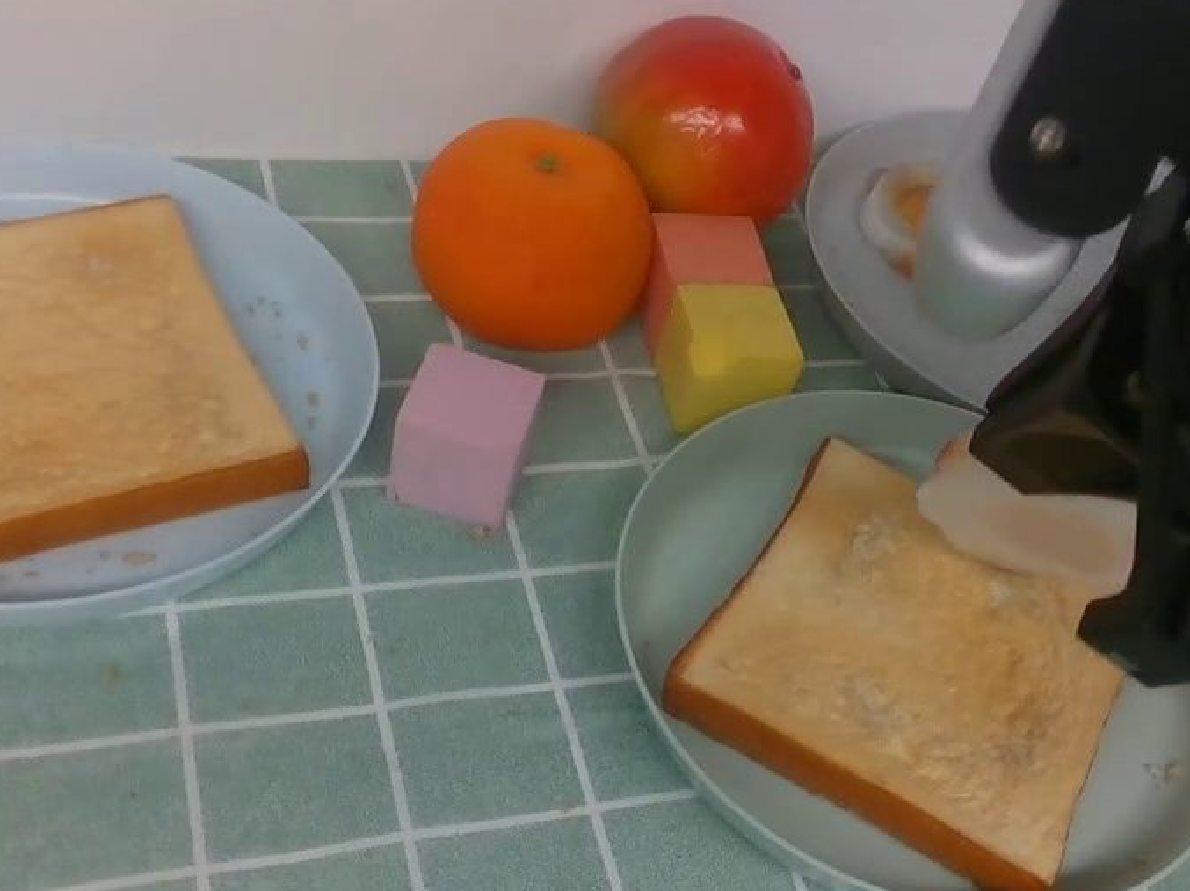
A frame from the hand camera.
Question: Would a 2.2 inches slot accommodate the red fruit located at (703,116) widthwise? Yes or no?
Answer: no

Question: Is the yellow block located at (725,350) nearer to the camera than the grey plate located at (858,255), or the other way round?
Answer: the yellow block

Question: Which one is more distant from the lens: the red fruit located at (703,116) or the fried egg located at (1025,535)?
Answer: the red fruit

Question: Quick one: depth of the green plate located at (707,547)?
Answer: 18.6 inches

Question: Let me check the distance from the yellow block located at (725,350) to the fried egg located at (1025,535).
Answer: 4.5 inches

